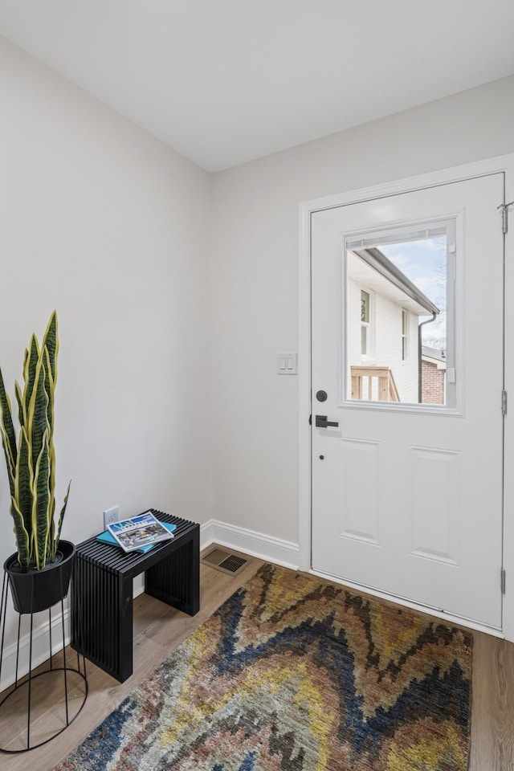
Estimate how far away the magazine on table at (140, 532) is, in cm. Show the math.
Opposite edges: (107, 527), (174, 537)
Physical size ≈ 30.8 cm
Size in the image = √((174 - 107)² + (537 - 527)²) = 68 px
Focal length ≈ 400 px
Distance from the camera = focal length · physical size / size in the image = 400 · 30.8 / 68 = 181.2 cm
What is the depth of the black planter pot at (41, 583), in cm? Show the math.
Opposite edges: (72, 543), (16, 612)
Physical size ≈ 30.1 cm
Size in the image = √((72 - 16)² + (612 - 543)²) = 89 px
Distance from the camera = focal length · physical size / size in the image = 400 · 30.1 / 89 = 135.3 cm
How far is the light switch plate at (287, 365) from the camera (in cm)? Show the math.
Opposite edges: (287, 353), (287, 375)
Physical size ≈ 12.7 cm
Size in the image = 375 - 353 = 22 px
Distance from the camera = focal length · physical size / size in the image = 400 · 12.7 / 22 = 230.9 cm
